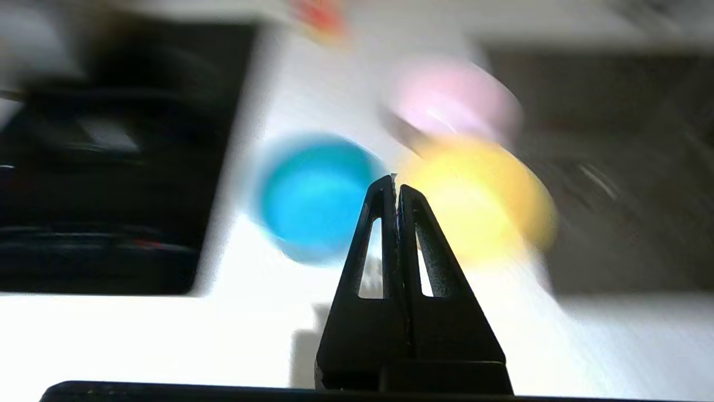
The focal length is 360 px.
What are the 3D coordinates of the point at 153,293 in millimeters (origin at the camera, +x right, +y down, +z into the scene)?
(-174, 73, 311)

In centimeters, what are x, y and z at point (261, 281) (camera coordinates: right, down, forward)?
(-8.4, 6.4, 32.1)

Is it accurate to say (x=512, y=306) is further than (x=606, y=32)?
No

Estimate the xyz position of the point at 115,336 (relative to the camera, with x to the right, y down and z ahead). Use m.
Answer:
(-0.196, 0.104, 0.295)

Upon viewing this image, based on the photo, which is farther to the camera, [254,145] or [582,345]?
[254,145]

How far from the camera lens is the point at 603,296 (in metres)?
0.31

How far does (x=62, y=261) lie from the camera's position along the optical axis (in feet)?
1.06

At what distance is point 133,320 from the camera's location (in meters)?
0.30

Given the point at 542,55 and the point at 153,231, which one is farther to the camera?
the point at 542,55

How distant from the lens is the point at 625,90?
0.45 metres

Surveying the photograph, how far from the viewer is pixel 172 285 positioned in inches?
12.39

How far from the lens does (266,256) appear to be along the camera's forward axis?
33.5 cm

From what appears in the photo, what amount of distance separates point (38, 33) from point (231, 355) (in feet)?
1.41

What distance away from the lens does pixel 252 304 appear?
1.016 ft

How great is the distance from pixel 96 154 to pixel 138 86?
0.369 ft

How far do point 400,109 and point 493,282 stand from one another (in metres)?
0.23

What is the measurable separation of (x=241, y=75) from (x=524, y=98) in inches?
14.14

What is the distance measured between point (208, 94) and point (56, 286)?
261 mm

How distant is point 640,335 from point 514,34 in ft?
1.39

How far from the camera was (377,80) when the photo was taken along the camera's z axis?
0.47m

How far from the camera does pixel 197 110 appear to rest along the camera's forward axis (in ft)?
1.42
